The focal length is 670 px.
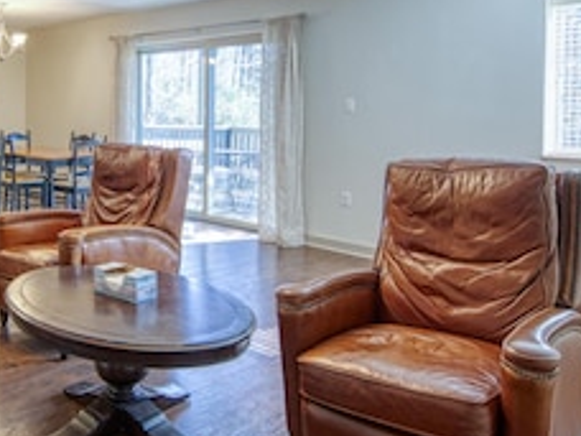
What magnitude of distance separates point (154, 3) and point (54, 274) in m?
5.18

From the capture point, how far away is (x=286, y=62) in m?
6.47

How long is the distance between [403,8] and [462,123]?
1079 mm

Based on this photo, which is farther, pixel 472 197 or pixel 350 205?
pixel 350 205

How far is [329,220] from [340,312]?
394cm

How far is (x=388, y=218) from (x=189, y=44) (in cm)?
514

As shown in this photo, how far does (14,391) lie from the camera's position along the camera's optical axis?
288cm

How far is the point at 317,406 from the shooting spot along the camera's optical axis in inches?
92.1

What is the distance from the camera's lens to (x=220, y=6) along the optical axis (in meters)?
6.98

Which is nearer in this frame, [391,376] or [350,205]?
[391,376]

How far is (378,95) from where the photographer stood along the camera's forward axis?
6065 mm

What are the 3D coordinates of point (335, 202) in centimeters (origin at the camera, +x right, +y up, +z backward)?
(33, 17, -646)

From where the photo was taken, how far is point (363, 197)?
20.6ft

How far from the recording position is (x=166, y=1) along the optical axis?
711cm

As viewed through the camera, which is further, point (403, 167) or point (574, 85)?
point (574, 85)

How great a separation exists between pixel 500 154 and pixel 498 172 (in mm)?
2933

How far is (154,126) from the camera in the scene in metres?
7.99

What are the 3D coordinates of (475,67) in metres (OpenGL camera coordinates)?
(1.33, 1.18, -5.55)

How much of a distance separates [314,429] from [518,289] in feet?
2.81

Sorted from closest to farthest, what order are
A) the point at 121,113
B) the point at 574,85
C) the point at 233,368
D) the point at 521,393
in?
the point at 521,393, the point at 233,368, the point at 574,85, the point at 121,113

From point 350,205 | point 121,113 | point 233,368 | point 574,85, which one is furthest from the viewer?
point 121,113

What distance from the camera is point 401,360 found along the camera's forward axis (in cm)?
229

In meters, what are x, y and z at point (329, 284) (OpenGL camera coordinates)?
(0.11, -0.23, -2.58)
